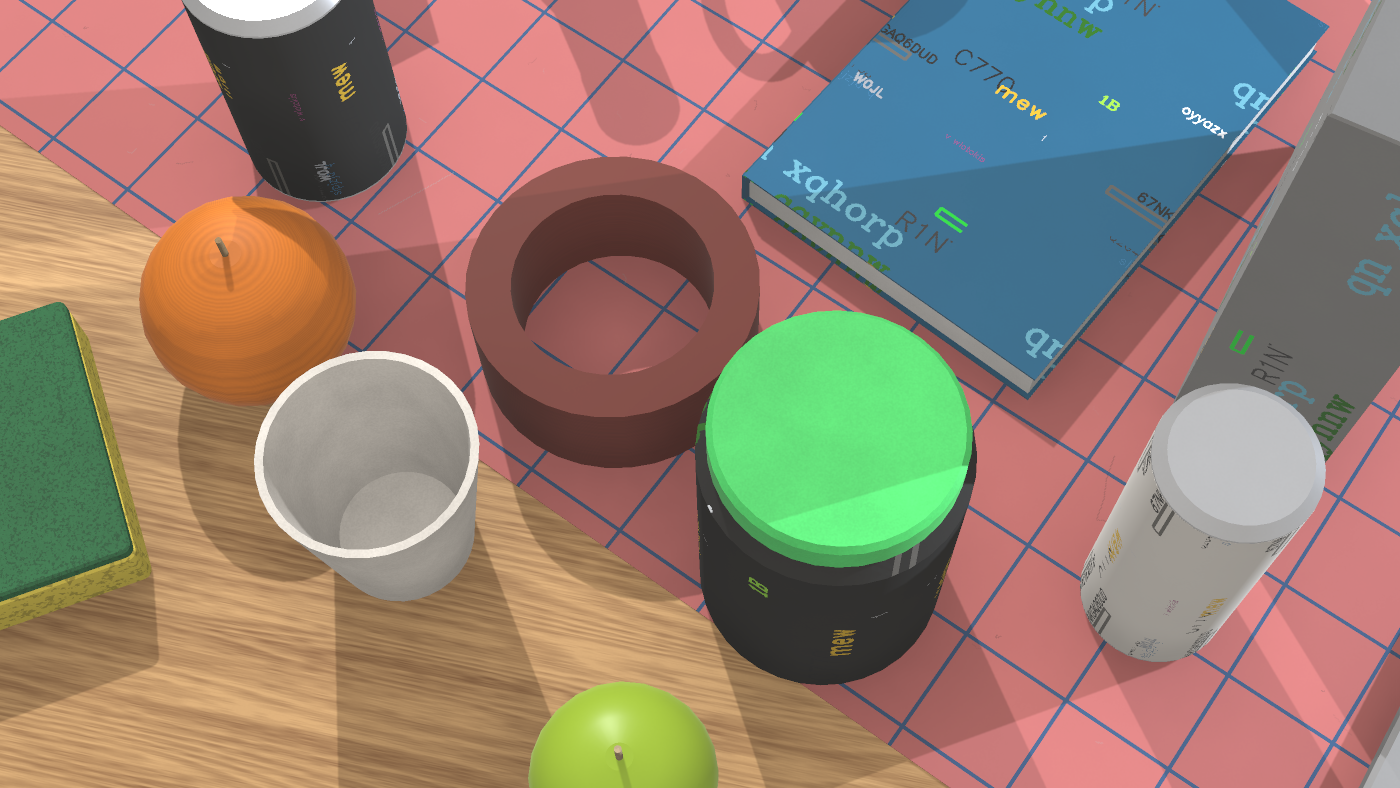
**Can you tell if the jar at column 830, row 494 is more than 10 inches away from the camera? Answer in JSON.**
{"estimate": true}

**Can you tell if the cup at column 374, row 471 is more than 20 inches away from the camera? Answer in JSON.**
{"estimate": true}

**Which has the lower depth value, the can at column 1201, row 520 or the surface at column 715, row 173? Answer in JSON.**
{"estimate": "can at column 1201, row 520"}

